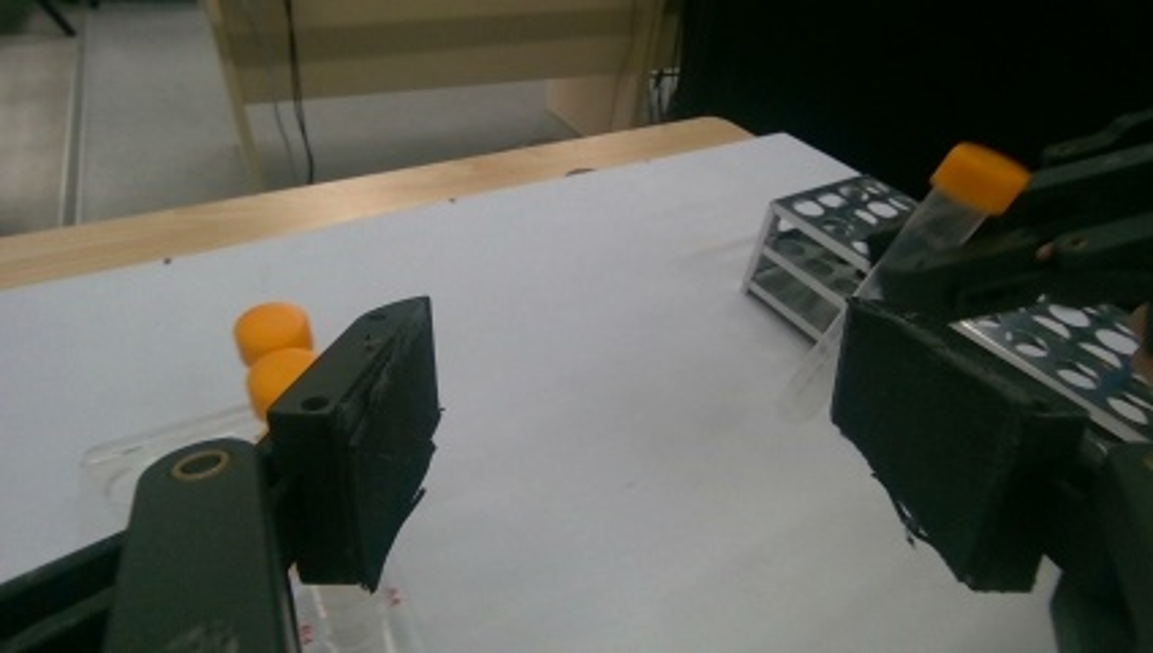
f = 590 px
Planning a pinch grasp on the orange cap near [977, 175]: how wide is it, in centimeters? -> 2.0
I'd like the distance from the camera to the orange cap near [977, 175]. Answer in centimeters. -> 15.4
